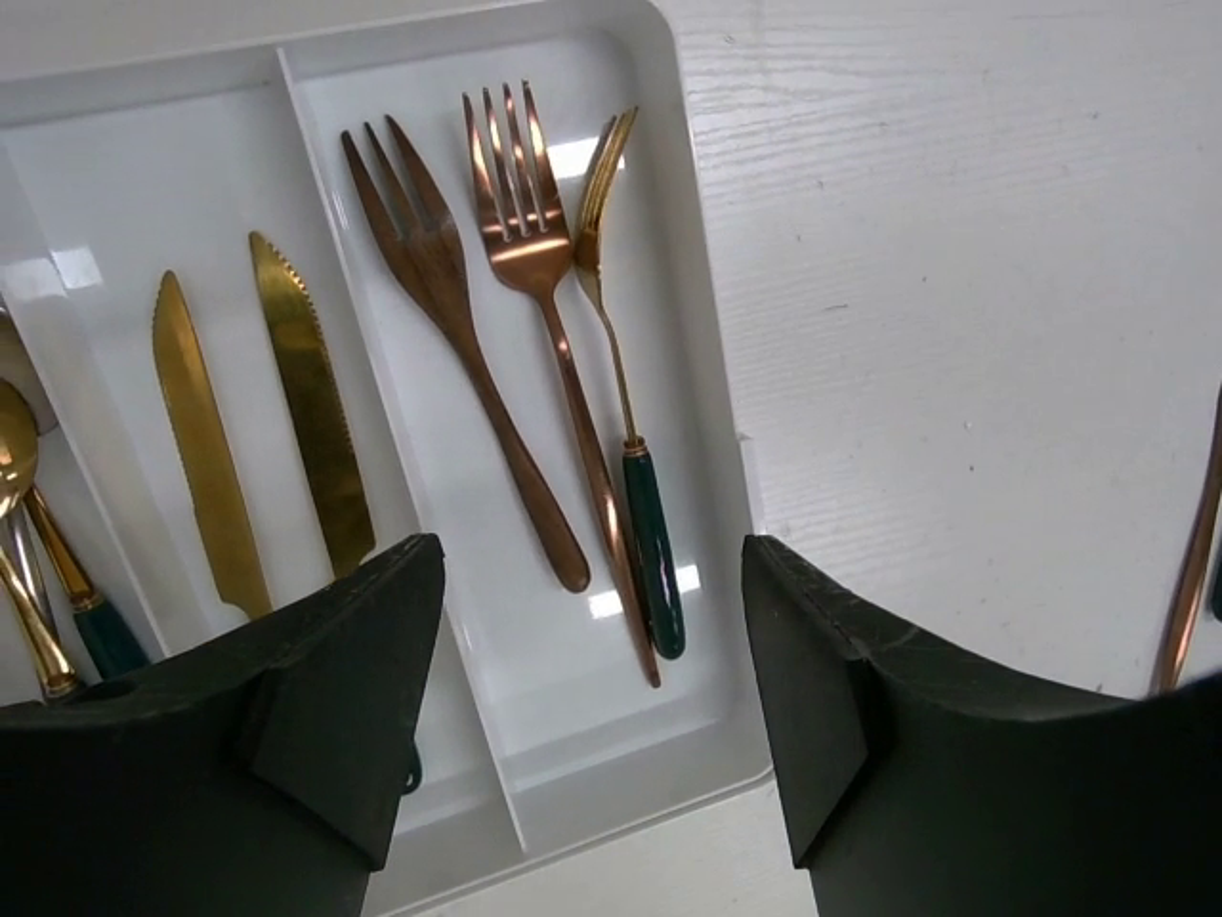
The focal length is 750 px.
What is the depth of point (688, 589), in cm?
28.9
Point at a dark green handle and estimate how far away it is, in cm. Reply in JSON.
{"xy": [652, 535], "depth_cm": 26.6}
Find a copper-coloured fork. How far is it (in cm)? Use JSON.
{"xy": [422, 256], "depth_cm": 22.7}
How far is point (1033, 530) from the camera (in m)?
0.332
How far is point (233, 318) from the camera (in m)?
0.222
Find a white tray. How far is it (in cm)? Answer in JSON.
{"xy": [142, 170], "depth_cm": 20.6}
